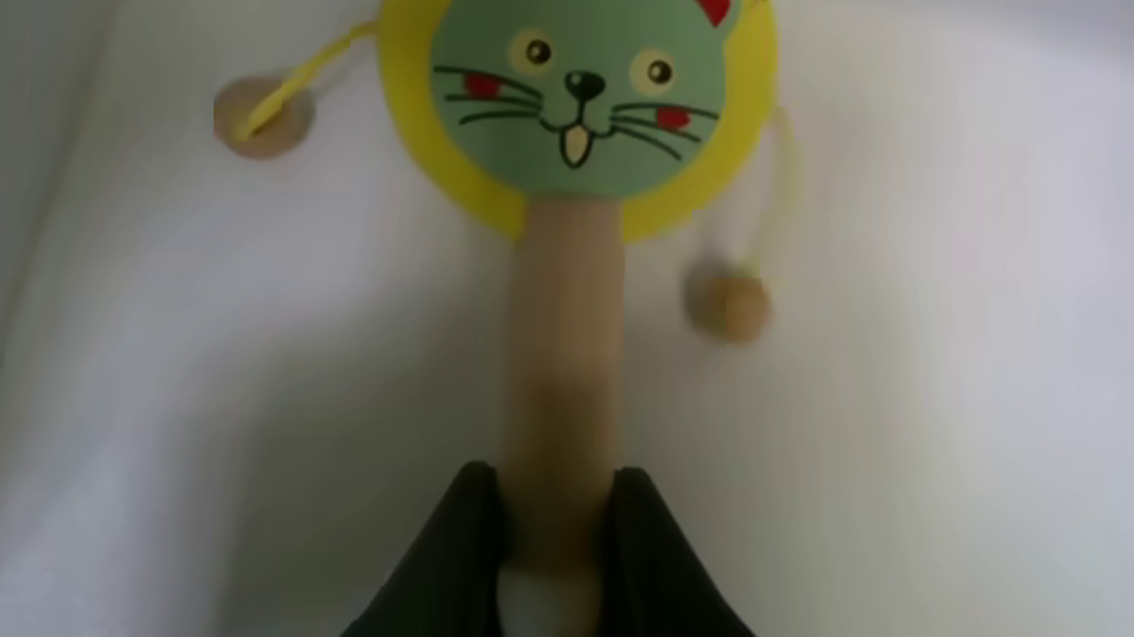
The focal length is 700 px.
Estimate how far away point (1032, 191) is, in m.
0.159
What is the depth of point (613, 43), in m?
0.097
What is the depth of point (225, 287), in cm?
11.5
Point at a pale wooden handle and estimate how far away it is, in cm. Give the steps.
Location: (558, 462)
Edge pixels: (551, 568), (572, 199)
Size in pixels = sqrt((572 - 551)^2 + (568 - 199)^2) = 370 px
Actual size: about 4.9 cm
Distance = focal length * actual size / size in pixels = 700 * 4.9 / 370 = 9.3 cm
